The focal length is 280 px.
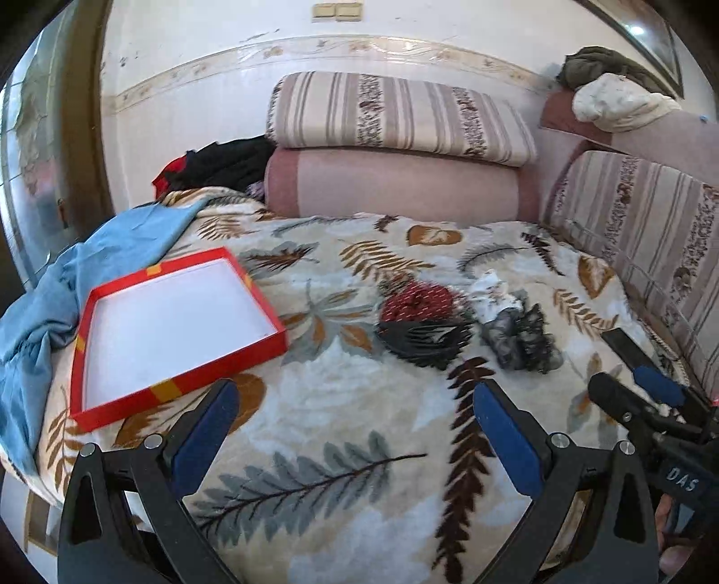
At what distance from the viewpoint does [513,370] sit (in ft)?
0.878

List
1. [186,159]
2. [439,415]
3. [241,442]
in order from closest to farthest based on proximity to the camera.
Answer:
[241,442]
[439,415]
[186,159]

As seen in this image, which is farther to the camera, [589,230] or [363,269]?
[589,230]

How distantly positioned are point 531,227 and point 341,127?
574mm

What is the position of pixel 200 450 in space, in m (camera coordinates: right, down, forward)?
(-0.051, 0.050, 0.068)

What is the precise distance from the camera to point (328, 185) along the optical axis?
673mm

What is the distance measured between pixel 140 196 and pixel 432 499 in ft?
4.713

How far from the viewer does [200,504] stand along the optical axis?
141 mm

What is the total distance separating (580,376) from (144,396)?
47.5 centimetres

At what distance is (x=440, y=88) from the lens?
2.105ft

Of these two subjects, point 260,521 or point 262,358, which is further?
point 262,358

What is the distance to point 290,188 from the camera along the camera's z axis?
0.679 meters

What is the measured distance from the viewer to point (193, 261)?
408 millimetres

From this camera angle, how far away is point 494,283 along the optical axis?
0.330m

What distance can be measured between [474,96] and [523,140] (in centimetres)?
21.0

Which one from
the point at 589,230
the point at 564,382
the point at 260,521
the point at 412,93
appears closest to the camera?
the point at 260,521

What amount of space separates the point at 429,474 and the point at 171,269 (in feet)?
1.510

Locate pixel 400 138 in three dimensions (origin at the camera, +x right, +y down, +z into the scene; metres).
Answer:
(0.099, -0.372, 0.592)

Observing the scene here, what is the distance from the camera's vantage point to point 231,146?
2.473ft

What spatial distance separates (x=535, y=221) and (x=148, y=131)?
150.0 centimetres

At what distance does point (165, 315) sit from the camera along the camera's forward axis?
0.304 meters

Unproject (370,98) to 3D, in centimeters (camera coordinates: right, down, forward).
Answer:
(3.0, -51.1, 60.3)

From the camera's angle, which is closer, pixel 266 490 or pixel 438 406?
pixel 266 490
